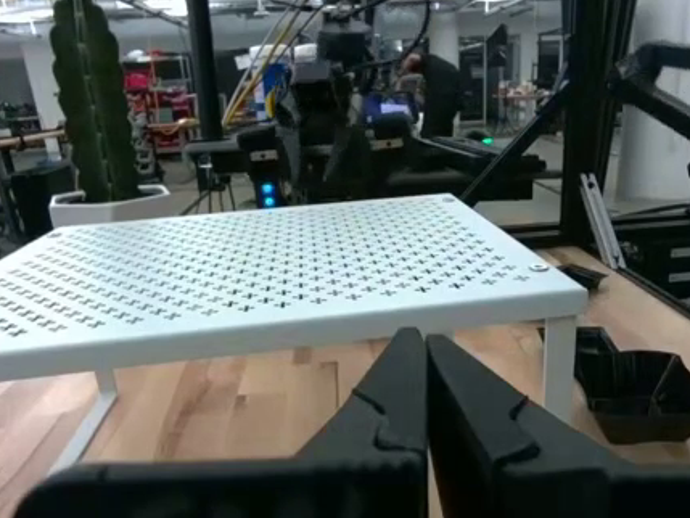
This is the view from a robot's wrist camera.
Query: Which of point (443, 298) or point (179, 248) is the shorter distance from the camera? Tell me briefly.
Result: Point (443, 298) is in front.
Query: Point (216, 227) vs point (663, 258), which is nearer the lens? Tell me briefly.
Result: Point (216, 227) is closest.
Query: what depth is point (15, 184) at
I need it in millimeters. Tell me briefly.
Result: That's 3248 mm.
